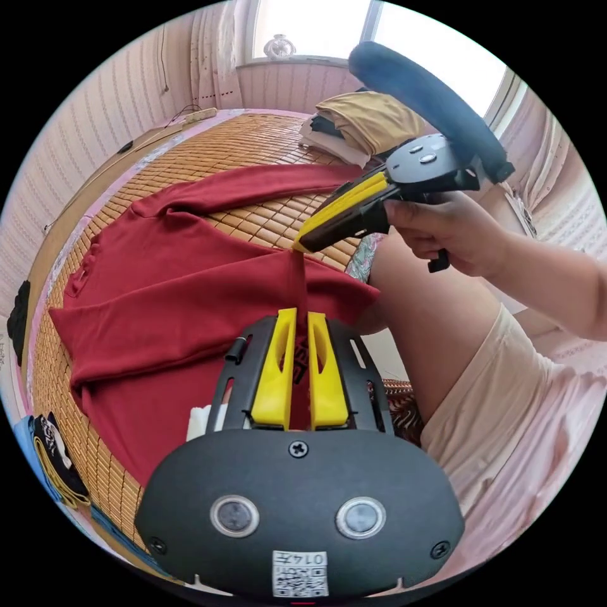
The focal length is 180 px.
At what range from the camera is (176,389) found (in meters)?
0.188

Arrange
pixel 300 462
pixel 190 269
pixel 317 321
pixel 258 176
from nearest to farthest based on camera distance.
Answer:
1. pixel 300 462
2. pixel 317 321
3. pixel 190 269
4. pixel 258 176

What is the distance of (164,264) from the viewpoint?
24.2 centimetres

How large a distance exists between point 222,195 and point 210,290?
0.223 metres

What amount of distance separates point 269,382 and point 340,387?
3.1 cm

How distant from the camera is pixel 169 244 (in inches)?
10.05

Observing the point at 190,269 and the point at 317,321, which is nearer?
the point at 317,321

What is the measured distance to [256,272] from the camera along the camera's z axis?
0.697 feet

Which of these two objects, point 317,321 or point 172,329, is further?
point 172,329

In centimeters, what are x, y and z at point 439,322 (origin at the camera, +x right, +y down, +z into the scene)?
(18.3, 1.6, 20.3)

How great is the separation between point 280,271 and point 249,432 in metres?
0.190

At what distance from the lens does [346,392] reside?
2.73 inches

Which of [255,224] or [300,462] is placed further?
[255,224]

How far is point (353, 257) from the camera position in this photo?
0.295m

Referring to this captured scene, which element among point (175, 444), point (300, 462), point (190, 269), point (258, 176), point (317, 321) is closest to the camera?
point (300, 462)

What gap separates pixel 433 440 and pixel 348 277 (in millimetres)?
272

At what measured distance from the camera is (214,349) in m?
0.203

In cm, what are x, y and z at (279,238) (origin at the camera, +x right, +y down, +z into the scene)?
(-4.5, -12.3, 28.8)

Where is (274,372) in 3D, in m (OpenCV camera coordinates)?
(-0.014, 0.028, 0.078)

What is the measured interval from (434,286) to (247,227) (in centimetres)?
31.8

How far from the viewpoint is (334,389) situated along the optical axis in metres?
0.071

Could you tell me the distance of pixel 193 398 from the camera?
188 mm

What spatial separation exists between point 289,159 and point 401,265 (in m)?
0.414
